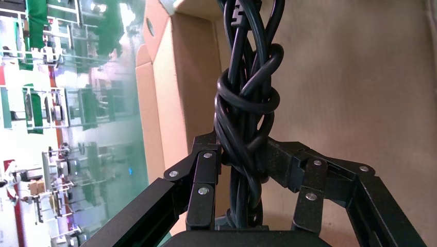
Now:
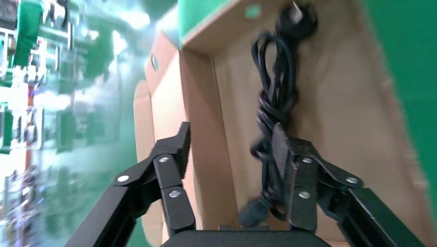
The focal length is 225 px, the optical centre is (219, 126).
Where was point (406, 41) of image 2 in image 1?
out of view
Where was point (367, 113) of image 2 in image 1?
[421, 76]
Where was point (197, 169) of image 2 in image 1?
hidden
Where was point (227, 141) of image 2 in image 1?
hidden
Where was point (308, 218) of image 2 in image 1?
on the gripper
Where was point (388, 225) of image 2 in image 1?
on the gripper
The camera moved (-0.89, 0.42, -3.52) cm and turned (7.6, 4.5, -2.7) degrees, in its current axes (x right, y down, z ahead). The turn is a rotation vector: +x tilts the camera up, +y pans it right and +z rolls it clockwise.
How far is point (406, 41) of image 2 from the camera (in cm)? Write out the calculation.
Same point in image 1: out of view, so can't triangulate
Depth ≈ 16.0 cm
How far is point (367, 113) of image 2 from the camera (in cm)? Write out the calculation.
Same point in image 1: (421, 76)
Lens distortion: small
Corrected for the turn = (421, 76) rotated by (-7.6, -4.5, 2.7) degrees = (389, 117)
Shift in x = 389 - 367 = 22 px
Pixels from centre = 389 - 219 = 170 px
Depth = (focal length · move right - pixels from centre · move ahead) / shift = (225 · (-0.89) - 170 · (-3.52)) / 22 = (-200.25 - (-598.4)) / 22 = 398.15 / 22 = 18.1 cm
